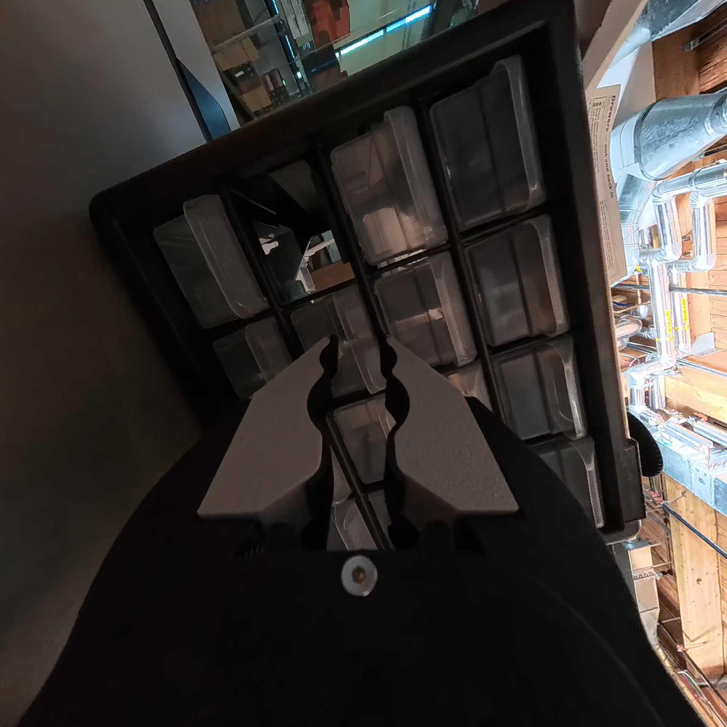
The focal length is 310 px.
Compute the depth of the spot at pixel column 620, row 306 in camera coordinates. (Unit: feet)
10.3 ft
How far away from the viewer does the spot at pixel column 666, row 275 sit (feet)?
7.6 ft
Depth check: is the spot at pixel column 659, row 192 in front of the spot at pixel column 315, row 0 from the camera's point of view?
yes
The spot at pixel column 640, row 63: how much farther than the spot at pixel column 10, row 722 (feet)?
6.7 ft
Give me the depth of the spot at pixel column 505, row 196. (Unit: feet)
0.4 ft
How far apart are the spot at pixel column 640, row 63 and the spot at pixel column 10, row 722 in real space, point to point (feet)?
11.8 ft
